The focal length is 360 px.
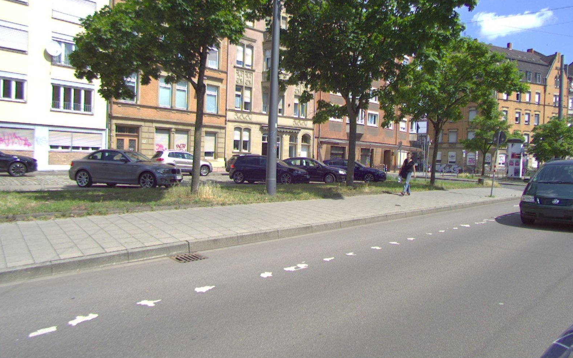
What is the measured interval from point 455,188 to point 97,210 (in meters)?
16.9

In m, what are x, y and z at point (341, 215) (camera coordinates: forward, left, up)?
(9.46, -1.42, -0.90)

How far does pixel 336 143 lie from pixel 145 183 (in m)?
26.2

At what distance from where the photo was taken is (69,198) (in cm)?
925

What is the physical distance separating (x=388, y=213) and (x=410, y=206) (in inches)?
67.7

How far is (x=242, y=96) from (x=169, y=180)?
1970 cm

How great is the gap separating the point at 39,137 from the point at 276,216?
19523 mm

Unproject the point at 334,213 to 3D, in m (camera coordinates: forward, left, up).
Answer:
(9.62, -1.26, -0.86)

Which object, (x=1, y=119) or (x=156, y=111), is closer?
(x=1, y=119)

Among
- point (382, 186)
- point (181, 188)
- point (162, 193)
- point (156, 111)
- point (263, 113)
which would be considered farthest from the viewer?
point (263, 113)

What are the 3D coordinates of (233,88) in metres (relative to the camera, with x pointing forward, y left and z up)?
(30.42, 4.52, 7.42)

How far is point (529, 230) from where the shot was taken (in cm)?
868

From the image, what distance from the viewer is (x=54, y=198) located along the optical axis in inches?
354

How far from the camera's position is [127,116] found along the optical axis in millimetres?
24409

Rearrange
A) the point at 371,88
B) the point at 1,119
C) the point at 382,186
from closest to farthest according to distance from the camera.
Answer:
the point at 371,88 < the point at 382,186 < the point at 1,119

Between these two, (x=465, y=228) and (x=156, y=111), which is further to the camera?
(x=156, y=111)

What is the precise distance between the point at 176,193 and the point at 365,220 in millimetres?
5282

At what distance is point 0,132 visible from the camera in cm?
1994

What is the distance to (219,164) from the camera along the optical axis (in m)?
29.8

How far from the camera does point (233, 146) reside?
3072cm

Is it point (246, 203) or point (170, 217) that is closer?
point (170, 217)

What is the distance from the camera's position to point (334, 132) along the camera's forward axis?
3822 centimetres

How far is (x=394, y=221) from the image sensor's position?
975 centimetres
